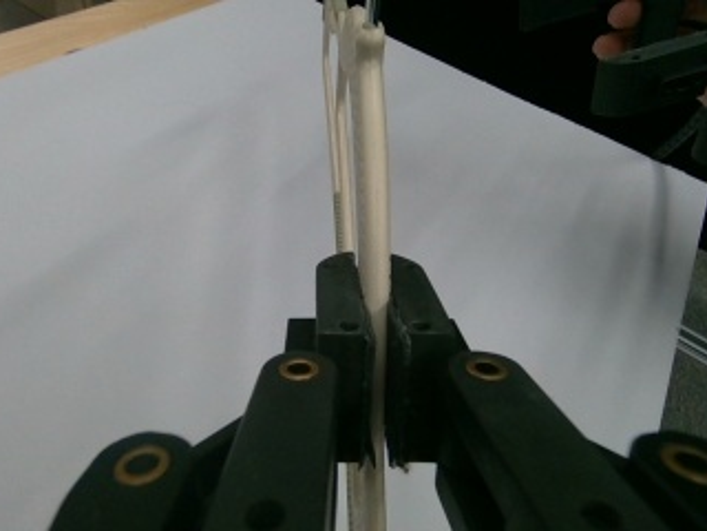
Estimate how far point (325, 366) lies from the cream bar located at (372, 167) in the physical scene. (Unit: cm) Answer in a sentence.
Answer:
From the cream bar located at (372, 167) to point (325, 366) it is 3.5 cm.
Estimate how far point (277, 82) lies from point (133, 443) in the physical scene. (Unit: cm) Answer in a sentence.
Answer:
From point (133, 443) to point (277, 82) it is 40.3 cm.
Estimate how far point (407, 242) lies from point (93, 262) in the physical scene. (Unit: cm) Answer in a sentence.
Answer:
From point (93, 262) to point (407, 242) it is 19.5 cm.
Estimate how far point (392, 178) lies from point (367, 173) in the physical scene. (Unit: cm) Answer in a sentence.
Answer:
From point (367, 173) to point (392, 178) it is 28.7 cm.
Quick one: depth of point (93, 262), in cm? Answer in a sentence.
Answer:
The camera sees point (93, 262) at a depth of 26.1 cm.
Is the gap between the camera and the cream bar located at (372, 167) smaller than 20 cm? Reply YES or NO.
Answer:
YES
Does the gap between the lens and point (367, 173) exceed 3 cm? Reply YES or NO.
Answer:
YES
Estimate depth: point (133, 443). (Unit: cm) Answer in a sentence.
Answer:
The distance from the camera to point (133, 443) is 5.9 cm.
